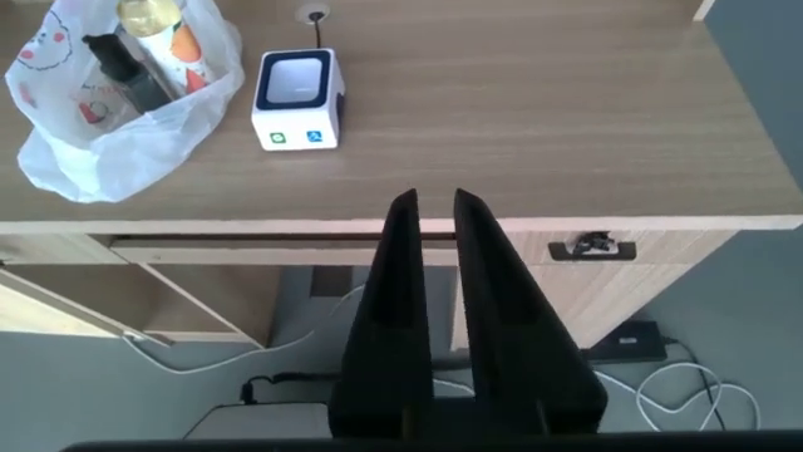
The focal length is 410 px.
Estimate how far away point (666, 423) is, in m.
0.98
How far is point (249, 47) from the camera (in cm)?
64.1
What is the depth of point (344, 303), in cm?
113.0
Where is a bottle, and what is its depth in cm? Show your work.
Position in the image: (152, 20)
Edges: (148, 55), (186, 24)
Size in pixels = √((186 − 148)² + (55 − 24)²) = 49 px
Physical size ≈ 5.8 cm
Depth = focal length × physical size / size in pixels = 410 × 5.8 / 49 = 48.5 cm
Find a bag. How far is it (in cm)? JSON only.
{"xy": [98, 151], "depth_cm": 43.7}
